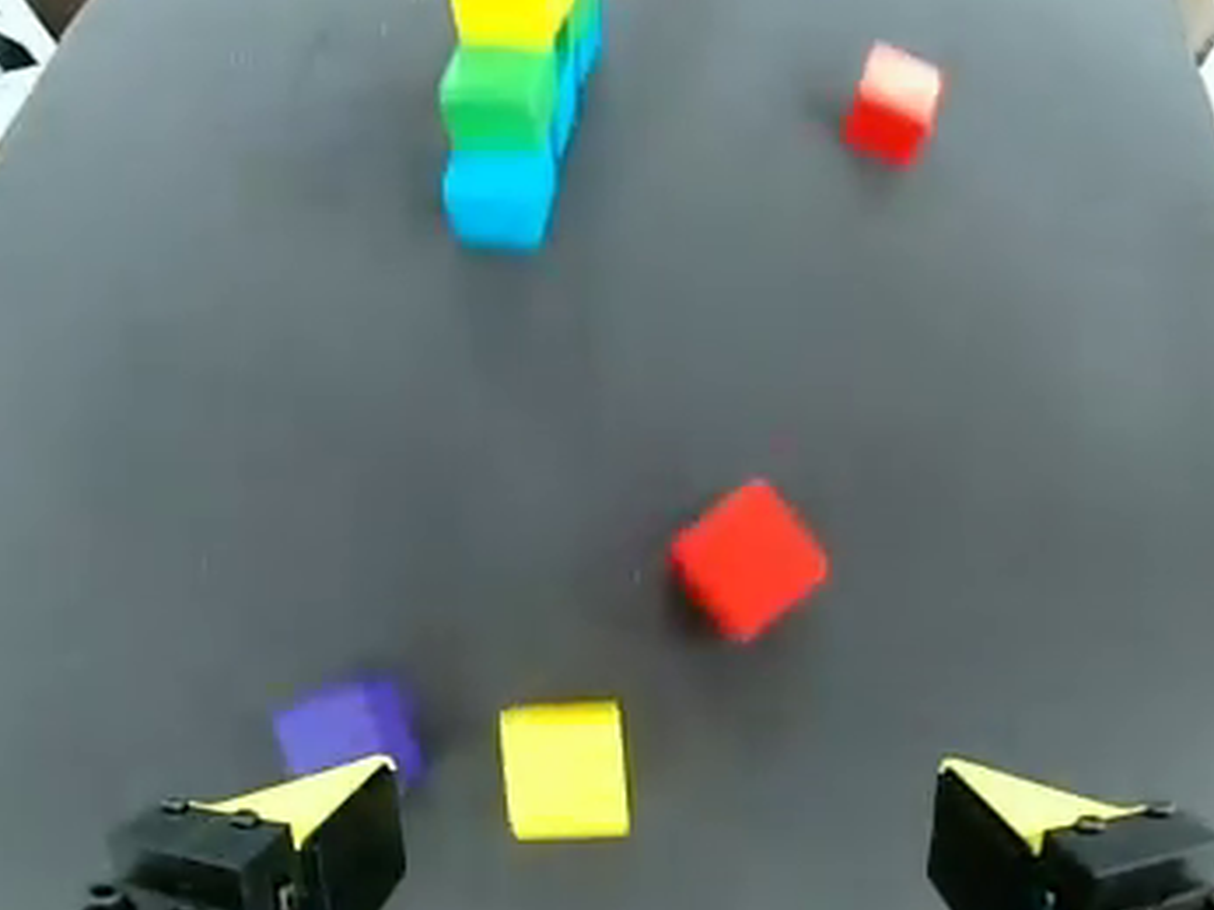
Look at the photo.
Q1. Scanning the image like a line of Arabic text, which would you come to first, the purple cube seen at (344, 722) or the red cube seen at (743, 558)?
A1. the red cube

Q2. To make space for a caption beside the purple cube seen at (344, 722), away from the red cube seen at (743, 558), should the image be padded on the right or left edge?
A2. left

